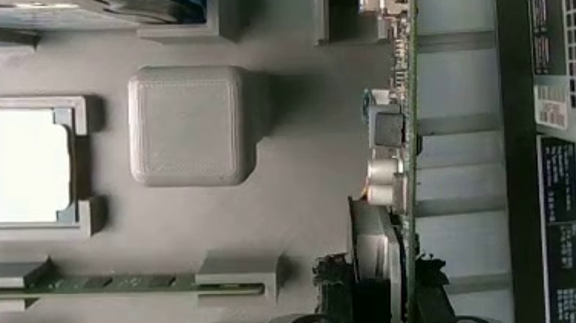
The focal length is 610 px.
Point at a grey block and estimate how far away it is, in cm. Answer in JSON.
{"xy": [192, 114], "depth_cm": 14.3}
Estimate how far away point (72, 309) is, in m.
0.287
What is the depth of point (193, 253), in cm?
28.7
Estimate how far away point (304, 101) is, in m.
0.284
